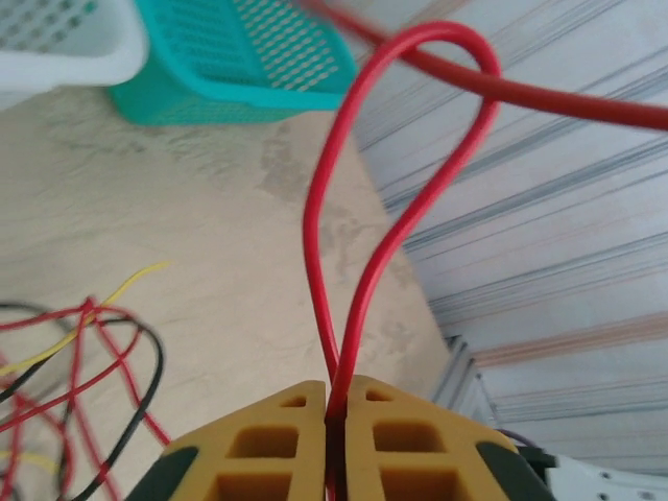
- Would the horizontal pixel coordinate of the centre be larger than that of the white basket near (56, 42)?
= yes
- Hooking the white basket near (56, 42) and towing it leftward across the picture would take it which way, away from the centre or toward the centre?
= away from the centre
